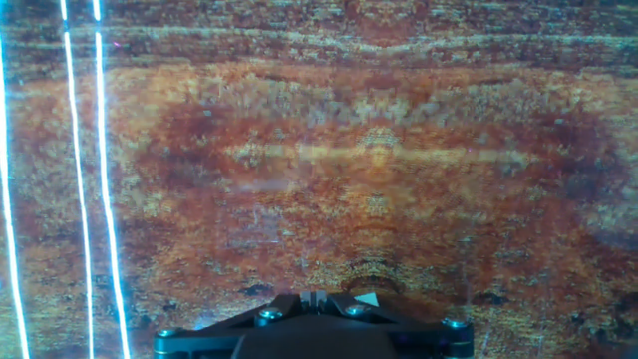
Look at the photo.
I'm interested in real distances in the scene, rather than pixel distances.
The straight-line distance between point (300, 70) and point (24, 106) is 16.8 centimetres.
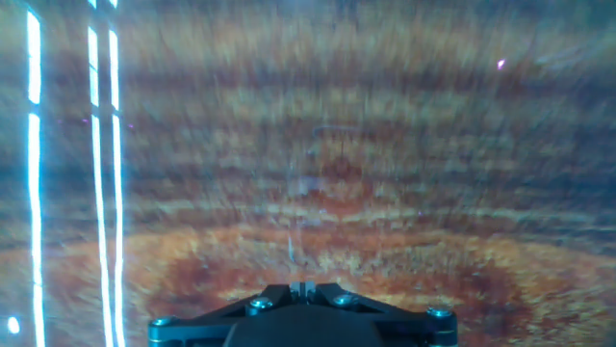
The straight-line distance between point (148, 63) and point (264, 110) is 9.2 centimetres.
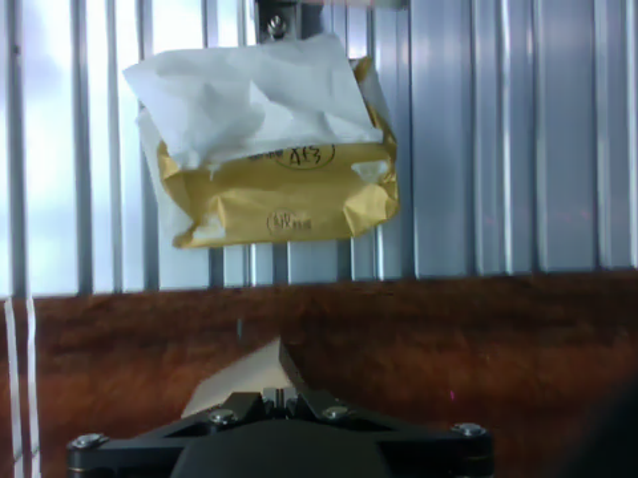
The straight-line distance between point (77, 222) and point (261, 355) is 13.8 centimetres.
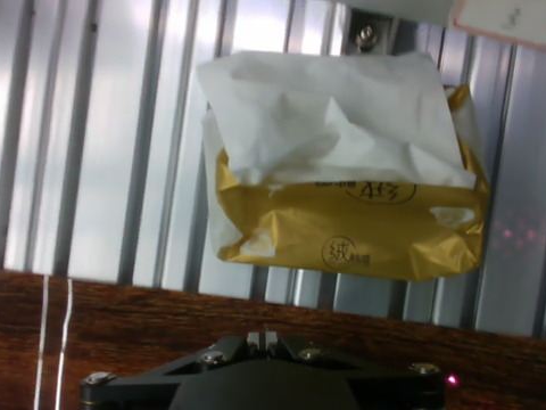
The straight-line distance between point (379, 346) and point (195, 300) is 11.0 centimetres.
